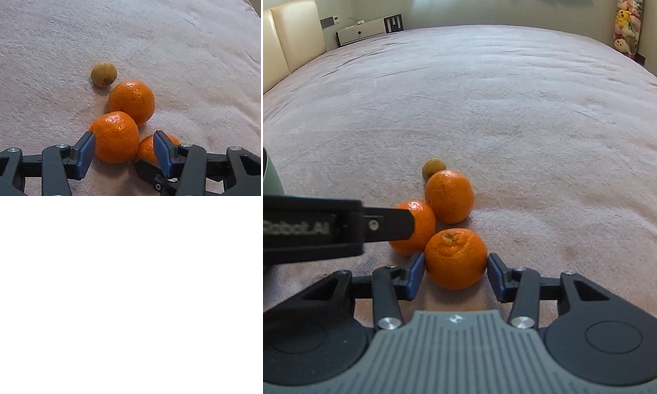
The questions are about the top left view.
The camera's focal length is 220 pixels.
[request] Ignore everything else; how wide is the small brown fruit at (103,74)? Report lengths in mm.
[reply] 28 mm or so.
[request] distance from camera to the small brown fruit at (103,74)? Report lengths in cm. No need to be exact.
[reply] The small brown fruit at (103,74) sits about 23 cm away.
